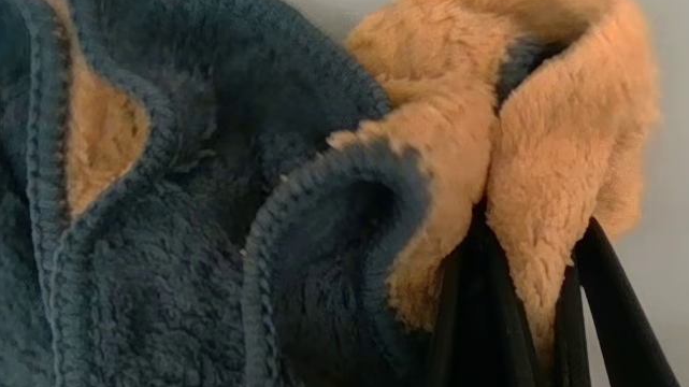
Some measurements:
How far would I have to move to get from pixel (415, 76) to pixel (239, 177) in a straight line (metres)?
0.037 m or so.
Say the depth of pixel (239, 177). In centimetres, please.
It's 13.5 cm away.
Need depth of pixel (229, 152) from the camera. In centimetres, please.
Approximately 13.6 cm.
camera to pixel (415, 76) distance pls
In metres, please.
Approximately 0.128 m.
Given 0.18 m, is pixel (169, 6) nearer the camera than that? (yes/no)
Yes
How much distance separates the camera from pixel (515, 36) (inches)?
Approximately 4.9 in.
